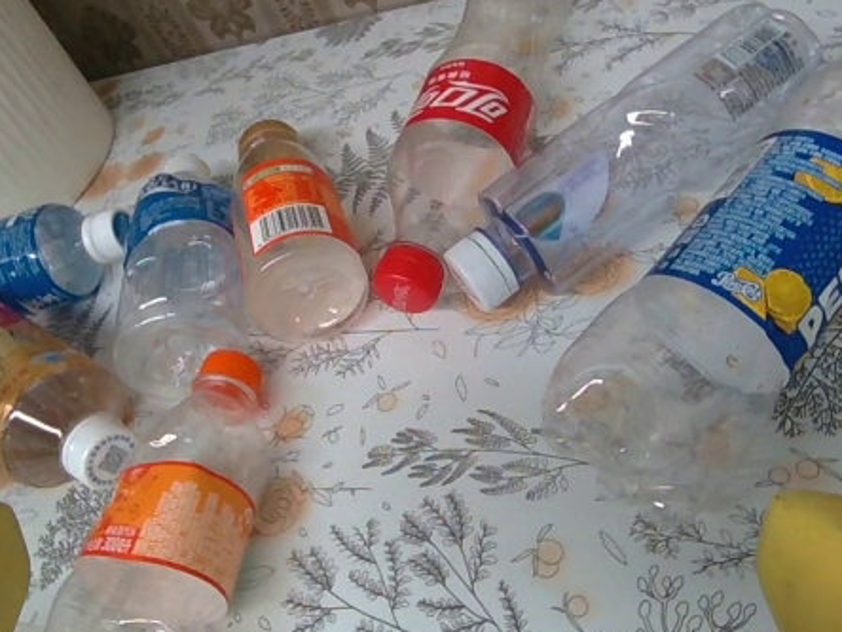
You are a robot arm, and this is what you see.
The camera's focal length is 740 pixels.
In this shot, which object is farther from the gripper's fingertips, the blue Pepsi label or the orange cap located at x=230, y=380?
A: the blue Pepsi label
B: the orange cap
B
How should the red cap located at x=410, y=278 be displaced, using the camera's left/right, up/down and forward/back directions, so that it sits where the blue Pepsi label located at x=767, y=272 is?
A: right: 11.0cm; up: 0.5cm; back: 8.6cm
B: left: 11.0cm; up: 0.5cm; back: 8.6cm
A
